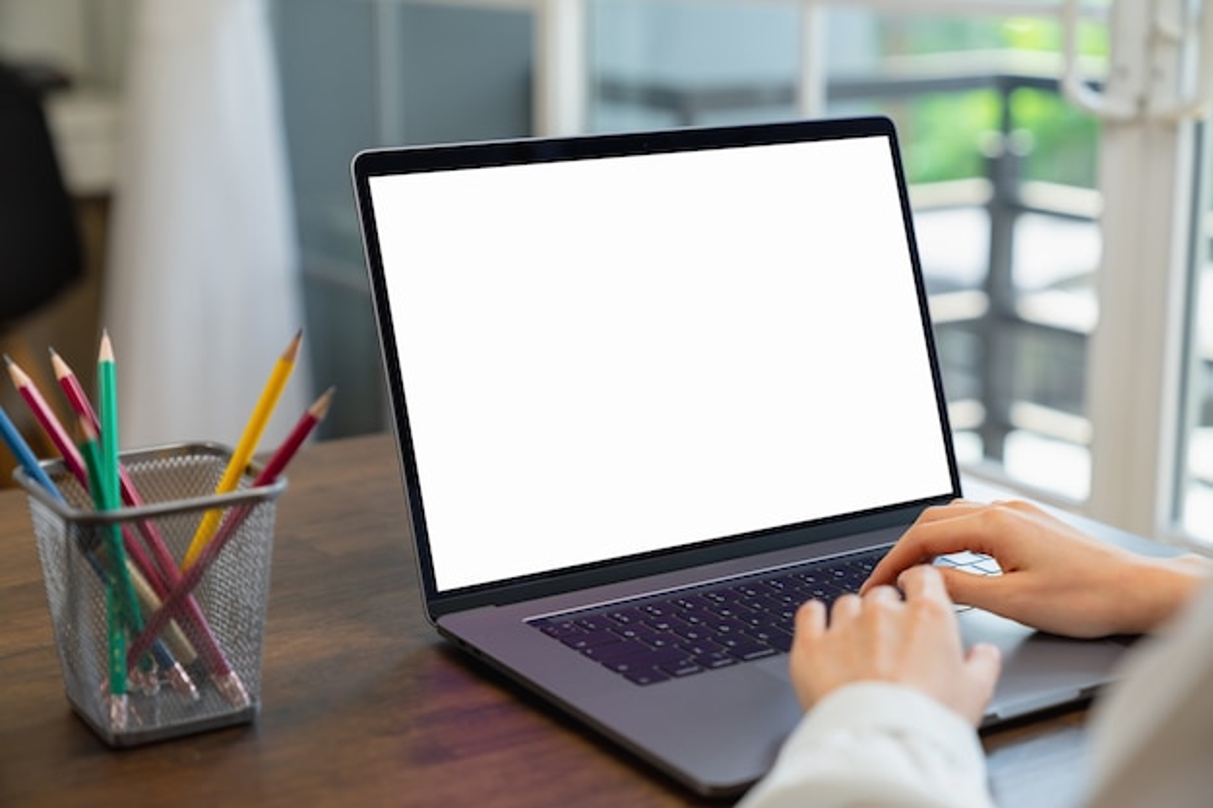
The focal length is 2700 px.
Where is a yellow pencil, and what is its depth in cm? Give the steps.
Location: (247, 446)
Opposite edges: (185, 568), (301, 330)
Apparent span = sqrt((301 - 185)**2 + (568 - 330)**2) = 265 px
True span ~ 11.2 cm
Depth = focal length * true span / apparent span = 2700 * 11.2 / 265 = 114.1 cm
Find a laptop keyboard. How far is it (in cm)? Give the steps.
Location: (717, 619)
Opposite edges: (528, 622), (993, 560)
Apparent span = sqrt((993 - 528)**2 + (622 - 560)**2) = 469 px
True span ~ 20.9 cm
Depth = focal length * true span / apparent span = 2700 * 20.9 / 469 = 120.3 cm
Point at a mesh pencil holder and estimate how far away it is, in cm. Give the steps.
Location: (150, 599)
Opposite edges: (154, 448), (161, 739)
Apparent span = sqrt((161 - 154)**2 + (739 - 448)**2) = 291 px
True span ~ 12.0 cm
Depth = focal length * true span / apparent span = 2700 * 12.0 / 291 = 111.3 cm
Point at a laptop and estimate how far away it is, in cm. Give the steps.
Location: (667, 415)
Opposite edges: (498, 142), (987, 723)
Apparent span = sqrt((987 - 498)**2 + (723 - 142)**2) = 759 px
True span ~ 36.0 cm
Depth = focal length * true span / apparent span = 2700 * 36.0 / 759 = 128.1 cm
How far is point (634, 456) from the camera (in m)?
1.291
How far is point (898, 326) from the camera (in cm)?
138.6
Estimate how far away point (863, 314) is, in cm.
137.4
